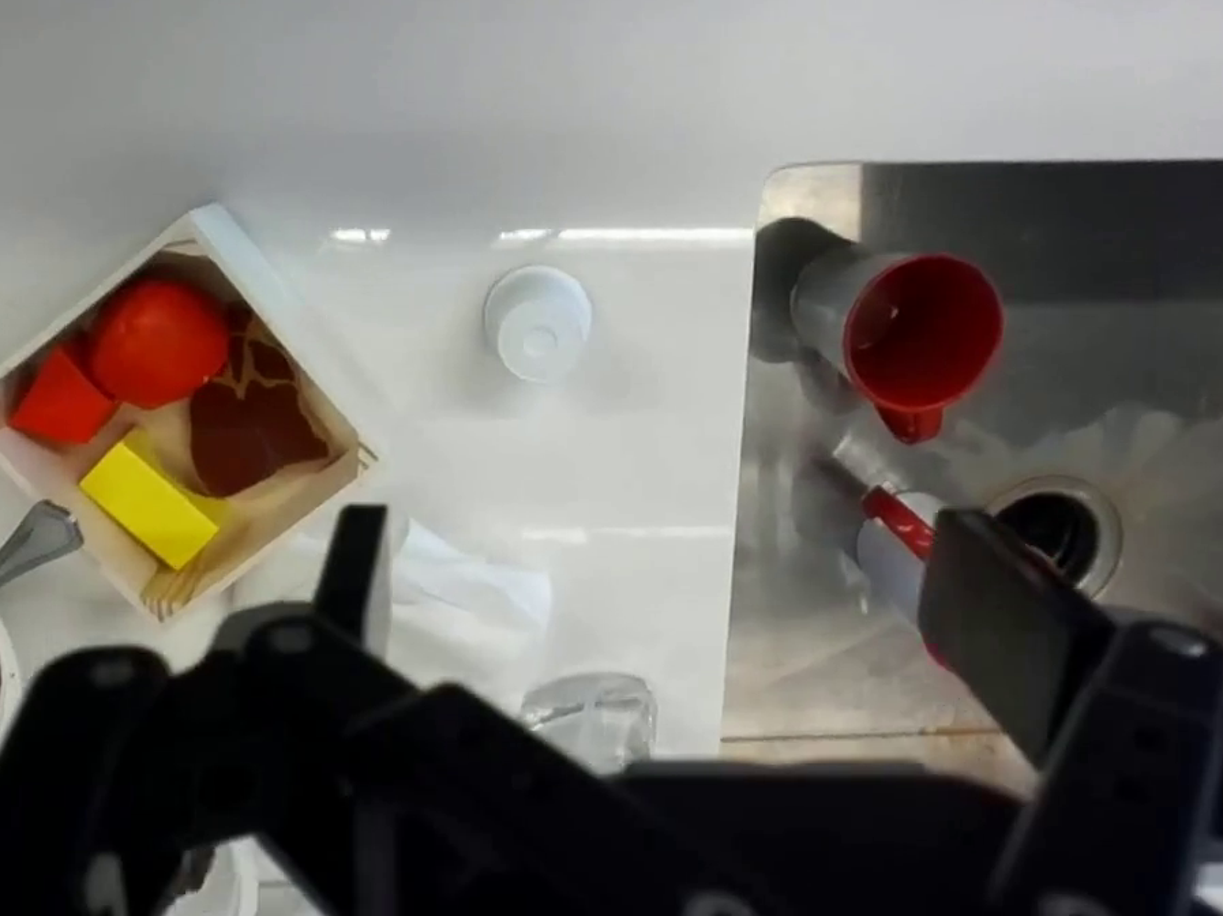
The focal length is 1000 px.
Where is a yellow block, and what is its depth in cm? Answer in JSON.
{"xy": [169, 518], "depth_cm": 46.6}
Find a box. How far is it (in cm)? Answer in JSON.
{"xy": [303, 491], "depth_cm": 47.8}
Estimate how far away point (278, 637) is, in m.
0.11
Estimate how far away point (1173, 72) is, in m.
0.45
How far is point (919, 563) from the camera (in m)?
0.61
